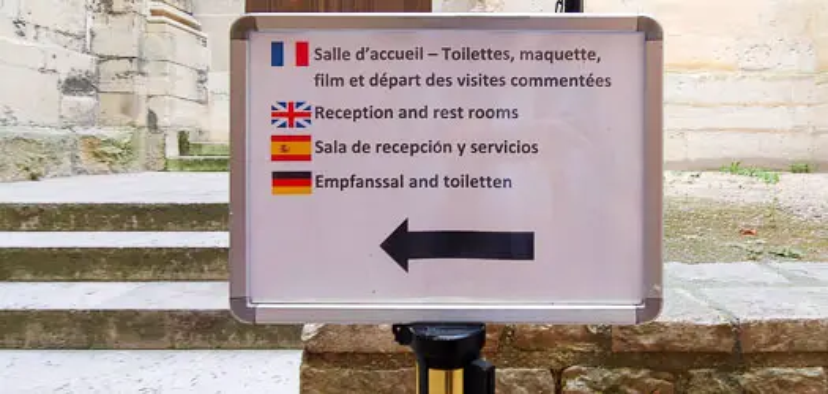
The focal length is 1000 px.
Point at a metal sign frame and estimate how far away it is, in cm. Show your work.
Position in the image: (445, 309)
Edge pixels: (231, 174), (660, 177)
Span in pixels = √((660 - 231)² + (177 - 174)²) = 429 px
Real span ≈ 44.7 cm
Distance from the camera = focal length · real span / span in pixels = 1000 · 44.7 / 429 = 104.2 cm
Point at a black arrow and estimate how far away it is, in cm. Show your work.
Position in the image: (456, 245)
Edge pixels: (380, 245), (533, 246)
Span in pixels = √((533 - 380)² + (246 - 245)²) = 153 px
Real span ≈ 16.0 cm
Distance from the camera = focal length · real span / span in pixels = 1000 · 16.0 / 153 = 104.6 cm
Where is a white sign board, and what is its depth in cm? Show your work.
Position in the image: (445, 169)
Edge pixels: (234, 166), (660, 169)
Span in pixels = √((660 - 234)² + (169 - 166)²) = 426 px
Real span ≈ 44.4 cm
Distance from the camera = focal length · real span / span in pixels = 1000 · 44.4 / 426 = 104.2 cm
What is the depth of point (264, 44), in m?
1.039
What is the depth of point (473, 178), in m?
1.040
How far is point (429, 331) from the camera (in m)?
1.020
